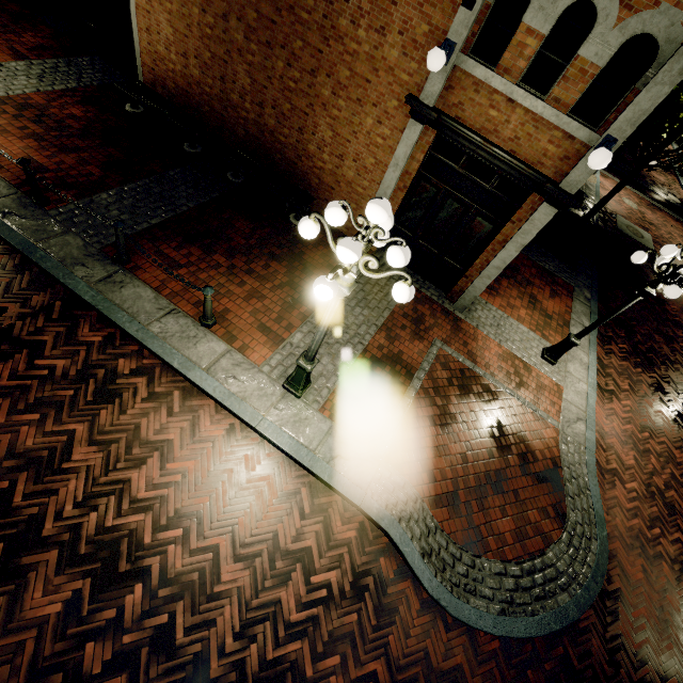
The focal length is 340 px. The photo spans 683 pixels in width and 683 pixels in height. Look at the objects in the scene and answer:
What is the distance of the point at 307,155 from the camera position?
26.9 feet

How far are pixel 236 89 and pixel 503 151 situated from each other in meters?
6.28

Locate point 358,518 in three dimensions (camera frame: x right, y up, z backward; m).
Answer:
(0.25, -2.69, -5.20)

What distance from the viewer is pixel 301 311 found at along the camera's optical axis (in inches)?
277

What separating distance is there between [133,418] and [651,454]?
36.3 feet

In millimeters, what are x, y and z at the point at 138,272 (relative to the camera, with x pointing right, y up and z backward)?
(-3744, 1268, -6289)

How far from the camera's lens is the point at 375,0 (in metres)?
5.88

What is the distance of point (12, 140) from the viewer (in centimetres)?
715

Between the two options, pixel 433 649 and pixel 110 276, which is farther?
pixel 110 276

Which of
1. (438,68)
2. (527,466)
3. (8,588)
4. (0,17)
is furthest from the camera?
(0,17)

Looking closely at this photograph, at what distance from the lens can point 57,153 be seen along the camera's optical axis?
736 cm

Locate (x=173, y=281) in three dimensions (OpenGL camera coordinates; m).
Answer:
(-3.16, 1.14, -6.43)

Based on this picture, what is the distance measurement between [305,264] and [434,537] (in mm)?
5933

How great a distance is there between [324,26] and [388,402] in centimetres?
722

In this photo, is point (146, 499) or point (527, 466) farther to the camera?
point (527, 466)

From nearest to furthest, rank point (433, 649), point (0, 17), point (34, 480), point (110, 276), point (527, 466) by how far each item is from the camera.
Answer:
point (34, 480) < point (433, 649) < point (110, 276) < point (527, 466) < point (0, 17)

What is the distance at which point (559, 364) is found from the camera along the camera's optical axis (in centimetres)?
879

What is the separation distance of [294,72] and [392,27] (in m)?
2.28

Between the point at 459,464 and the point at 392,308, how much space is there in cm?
359

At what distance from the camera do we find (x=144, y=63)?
8.93 metres

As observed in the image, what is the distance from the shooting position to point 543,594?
540 cm

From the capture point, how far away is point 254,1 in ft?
22.3

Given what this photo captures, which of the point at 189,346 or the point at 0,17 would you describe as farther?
the point at 0,17
